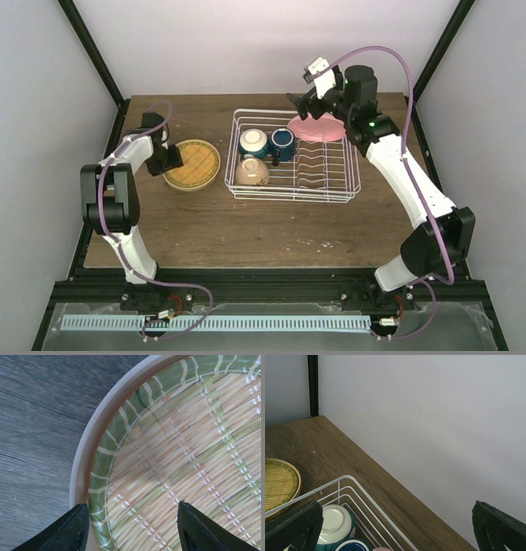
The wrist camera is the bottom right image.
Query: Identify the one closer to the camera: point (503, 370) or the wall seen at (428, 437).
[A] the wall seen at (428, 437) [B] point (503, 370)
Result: B
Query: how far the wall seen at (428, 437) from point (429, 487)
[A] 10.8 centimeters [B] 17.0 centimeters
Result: B
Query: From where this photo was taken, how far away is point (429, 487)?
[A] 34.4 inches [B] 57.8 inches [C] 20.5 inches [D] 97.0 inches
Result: C
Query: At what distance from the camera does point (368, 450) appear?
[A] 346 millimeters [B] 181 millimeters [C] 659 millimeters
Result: C
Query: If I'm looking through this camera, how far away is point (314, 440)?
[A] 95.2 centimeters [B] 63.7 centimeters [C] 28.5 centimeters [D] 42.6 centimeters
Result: B
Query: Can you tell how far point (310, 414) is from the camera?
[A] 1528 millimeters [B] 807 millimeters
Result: B
